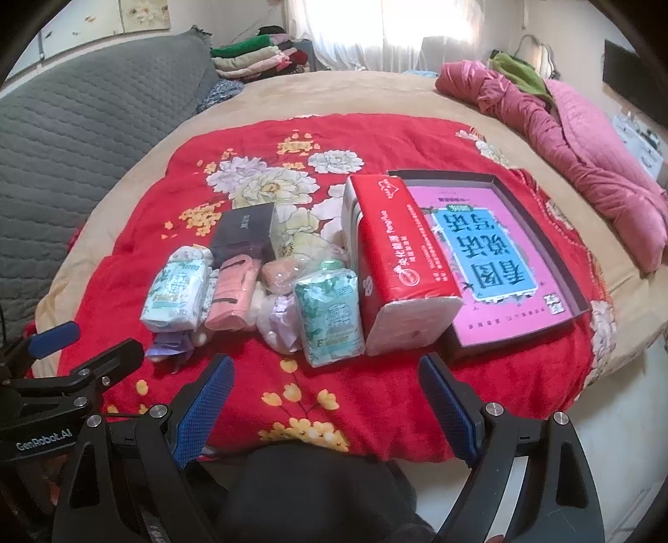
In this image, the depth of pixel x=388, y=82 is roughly 1026 millimeters.
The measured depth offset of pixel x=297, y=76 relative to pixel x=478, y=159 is 798 millimeters.
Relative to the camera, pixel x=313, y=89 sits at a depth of 943 millimeters.
